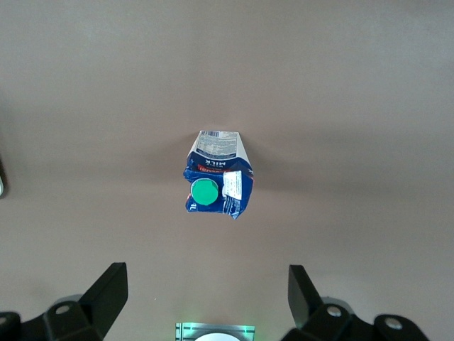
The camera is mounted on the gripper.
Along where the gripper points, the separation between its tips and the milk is 17 cm.
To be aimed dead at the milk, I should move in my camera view up.
